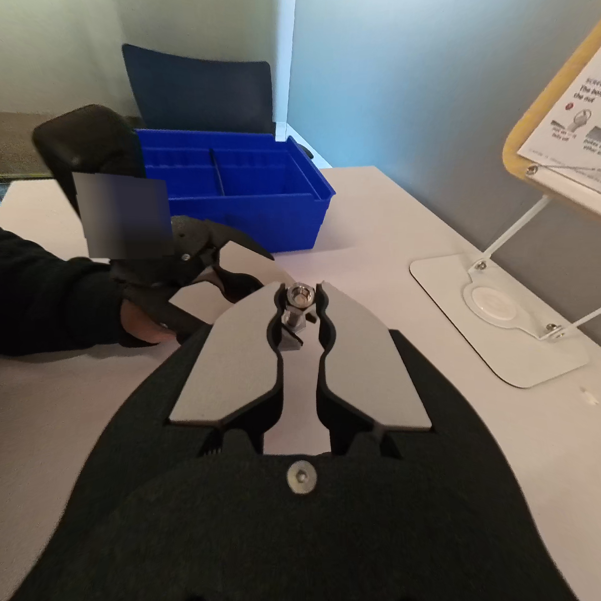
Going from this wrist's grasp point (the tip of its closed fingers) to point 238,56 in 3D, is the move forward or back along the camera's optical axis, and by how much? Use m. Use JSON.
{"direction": "forward", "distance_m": 0.858}

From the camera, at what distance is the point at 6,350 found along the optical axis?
0.769 feet

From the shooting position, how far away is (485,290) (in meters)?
0.385

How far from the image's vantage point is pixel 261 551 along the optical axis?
0.040 m

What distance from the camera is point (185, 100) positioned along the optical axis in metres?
0.863

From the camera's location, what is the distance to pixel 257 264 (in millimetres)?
189

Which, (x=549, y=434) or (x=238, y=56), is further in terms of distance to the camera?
(x=238, y=56)

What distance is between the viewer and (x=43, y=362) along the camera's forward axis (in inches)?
9.57

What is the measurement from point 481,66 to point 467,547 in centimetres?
64.5

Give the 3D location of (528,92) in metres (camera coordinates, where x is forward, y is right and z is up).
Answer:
(0.379, 0.343, 0.313)

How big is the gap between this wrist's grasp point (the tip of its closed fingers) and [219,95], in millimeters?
1078

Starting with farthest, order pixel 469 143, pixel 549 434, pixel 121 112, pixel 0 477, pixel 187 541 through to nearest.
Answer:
pixel 121 112, pixel 469 143, pixel 549 434, pixel 0 477, pixel 187 541

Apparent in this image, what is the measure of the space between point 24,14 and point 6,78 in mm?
195

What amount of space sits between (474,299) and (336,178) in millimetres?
402

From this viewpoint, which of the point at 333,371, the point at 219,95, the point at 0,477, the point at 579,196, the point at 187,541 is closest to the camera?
the point at 187,541

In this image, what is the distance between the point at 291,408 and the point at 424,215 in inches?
19.15

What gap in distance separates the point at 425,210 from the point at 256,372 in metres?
0.595

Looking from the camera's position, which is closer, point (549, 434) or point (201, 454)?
point (201, 454)

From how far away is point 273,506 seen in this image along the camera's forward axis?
0.045 metres

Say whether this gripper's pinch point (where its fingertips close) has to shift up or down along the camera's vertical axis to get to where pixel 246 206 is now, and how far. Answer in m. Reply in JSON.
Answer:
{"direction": "up", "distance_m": 0.103}

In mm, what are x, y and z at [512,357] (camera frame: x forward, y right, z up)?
(319, 269, -72)

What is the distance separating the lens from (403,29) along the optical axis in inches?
21.26

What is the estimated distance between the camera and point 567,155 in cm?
30.3

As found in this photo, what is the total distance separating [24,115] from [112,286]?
1.217m

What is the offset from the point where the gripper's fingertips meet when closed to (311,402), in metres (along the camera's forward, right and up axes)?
(0.109, 0.012, -0.113)

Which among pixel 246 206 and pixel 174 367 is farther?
pixel 246 206

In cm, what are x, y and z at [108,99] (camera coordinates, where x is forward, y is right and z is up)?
(93.5, -71.1, 74.7)
